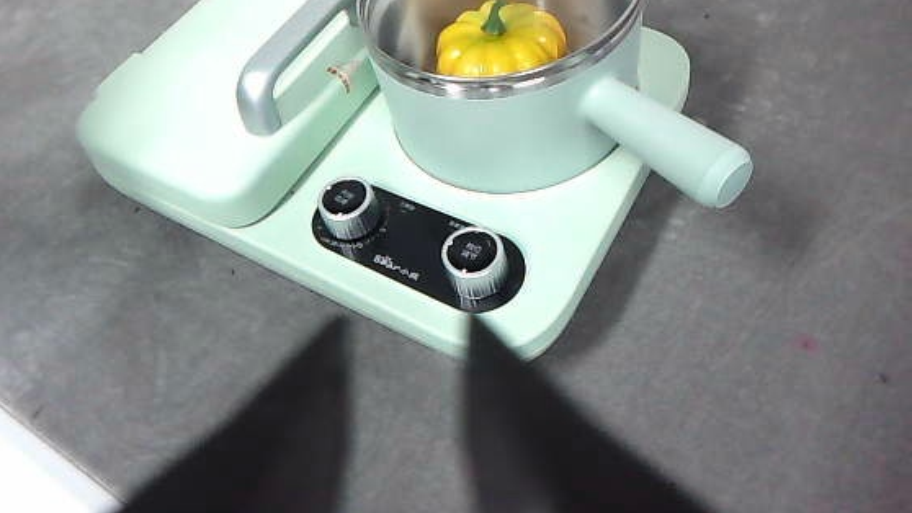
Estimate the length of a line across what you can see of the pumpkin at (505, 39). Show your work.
Physical size ≈ 7.8 cm
Endpoints: (437, 39), (566, 39)
Apparent size = 566 - 437 = 129 px
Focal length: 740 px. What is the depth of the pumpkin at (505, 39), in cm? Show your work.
Distance from the camera = focal length × physical size / apparent size = 740 × 7.8 / 129 = 44.7 cm
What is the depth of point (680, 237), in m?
0.444
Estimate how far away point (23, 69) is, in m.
0.716
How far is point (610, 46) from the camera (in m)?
0.372
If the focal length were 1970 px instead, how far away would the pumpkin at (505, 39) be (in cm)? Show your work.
Distance from the camera = focal length × physical size / apparent size = 1970 × 7.8 / 129 = 119.1 cm
